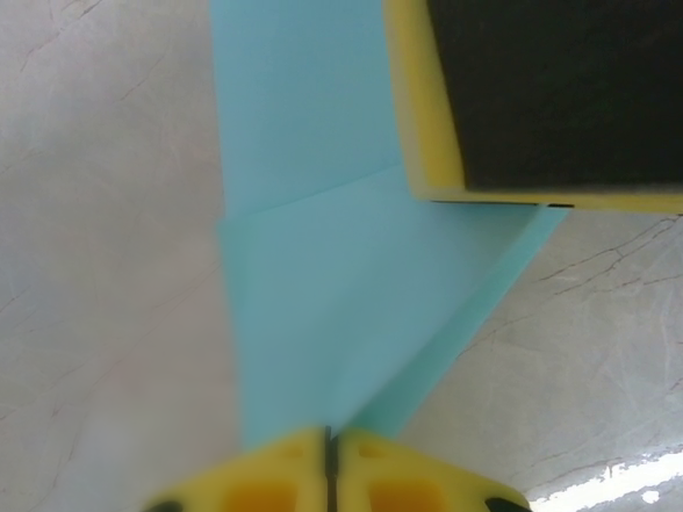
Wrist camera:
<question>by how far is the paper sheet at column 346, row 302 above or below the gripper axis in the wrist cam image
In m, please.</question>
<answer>Up: 0.019 m</answer>
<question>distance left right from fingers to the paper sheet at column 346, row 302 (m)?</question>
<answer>Right: 0.004 m</answer>
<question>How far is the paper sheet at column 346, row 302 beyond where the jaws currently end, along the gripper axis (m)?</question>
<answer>0.030 m</answer>
